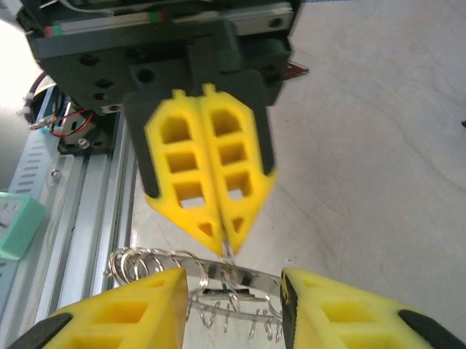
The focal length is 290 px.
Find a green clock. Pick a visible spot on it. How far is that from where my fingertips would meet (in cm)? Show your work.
Where the fingertips would meet: at (234, 283), depth ≈ 9.3 cm
Green clock: at (22, 214), depth ≈ 28.4 cm
Forward = object depth − fingertip depth = 28.4 − 9.3 = 19.1 cm
Right of the fingertips ≈ -21.0 cm
Down from the fingertips ≈ 0.4 cm
Distance = √(forward² + right² + down²) = √(19.1² + (-21.0)² + 0.4²) = 28.4 cm
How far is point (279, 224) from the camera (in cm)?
31.1
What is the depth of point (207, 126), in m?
0.101
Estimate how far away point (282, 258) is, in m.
0.291
